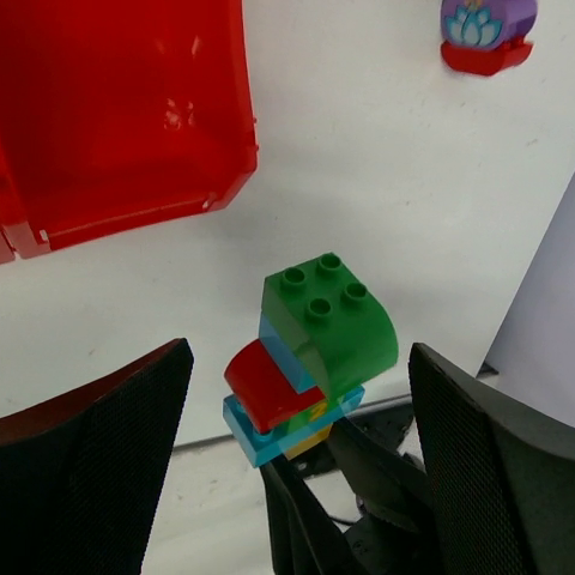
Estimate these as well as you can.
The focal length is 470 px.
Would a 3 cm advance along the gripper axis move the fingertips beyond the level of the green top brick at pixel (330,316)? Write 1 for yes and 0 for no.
1
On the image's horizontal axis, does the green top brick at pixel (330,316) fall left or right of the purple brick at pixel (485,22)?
left
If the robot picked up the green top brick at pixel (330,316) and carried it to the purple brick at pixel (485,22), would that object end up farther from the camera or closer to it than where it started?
farther
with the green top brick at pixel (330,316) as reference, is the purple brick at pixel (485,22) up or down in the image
up
